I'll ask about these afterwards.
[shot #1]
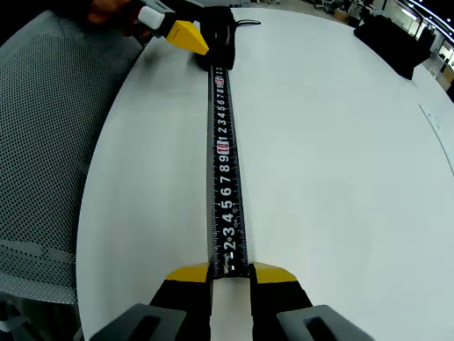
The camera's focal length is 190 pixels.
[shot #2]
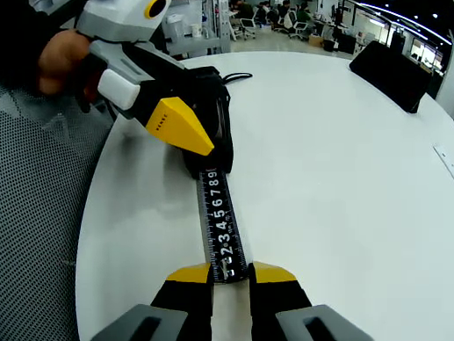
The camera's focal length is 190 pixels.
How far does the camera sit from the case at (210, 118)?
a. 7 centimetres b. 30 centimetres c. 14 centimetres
c
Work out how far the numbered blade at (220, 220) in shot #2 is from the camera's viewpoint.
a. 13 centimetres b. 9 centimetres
a
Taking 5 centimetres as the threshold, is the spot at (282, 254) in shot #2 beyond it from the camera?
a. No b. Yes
b
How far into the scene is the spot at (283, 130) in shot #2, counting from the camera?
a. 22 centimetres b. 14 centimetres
a
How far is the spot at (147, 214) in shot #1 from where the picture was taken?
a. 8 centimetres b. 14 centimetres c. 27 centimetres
b
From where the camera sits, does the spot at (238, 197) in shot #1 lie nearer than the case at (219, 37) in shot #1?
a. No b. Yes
b
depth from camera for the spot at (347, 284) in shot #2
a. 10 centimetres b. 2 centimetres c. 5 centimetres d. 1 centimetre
a
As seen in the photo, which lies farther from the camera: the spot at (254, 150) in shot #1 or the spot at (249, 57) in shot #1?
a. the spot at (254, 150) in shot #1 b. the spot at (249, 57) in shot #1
b
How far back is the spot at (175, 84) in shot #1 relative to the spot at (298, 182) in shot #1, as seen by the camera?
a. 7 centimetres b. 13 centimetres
a
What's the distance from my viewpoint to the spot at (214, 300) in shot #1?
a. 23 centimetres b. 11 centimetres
b
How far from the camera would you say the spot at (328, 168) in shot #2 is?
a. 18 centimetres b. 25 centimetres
a
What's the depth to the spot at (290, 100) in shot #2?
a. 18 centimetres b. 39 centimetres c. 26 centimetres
c
